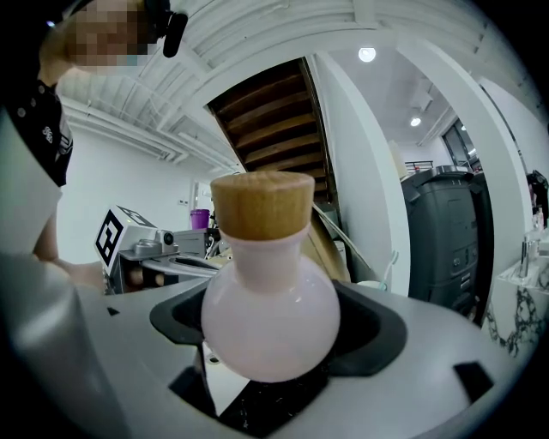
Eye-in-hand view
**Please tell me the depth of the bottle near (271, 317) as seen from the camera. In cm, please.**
About 5.9cm from the camera.

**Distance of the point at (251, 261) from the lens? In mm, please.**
About 61mm.

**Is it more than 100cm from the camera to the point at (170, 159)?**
yes

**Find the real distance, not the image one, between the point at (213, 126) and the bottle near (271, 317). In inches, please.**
Around 86.7in, point to point.

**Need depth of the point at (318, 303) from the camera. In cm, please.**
Roughly 6.7cm.

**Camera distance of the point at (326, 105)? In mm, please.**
Roughly 1261mm from the viewpoint.

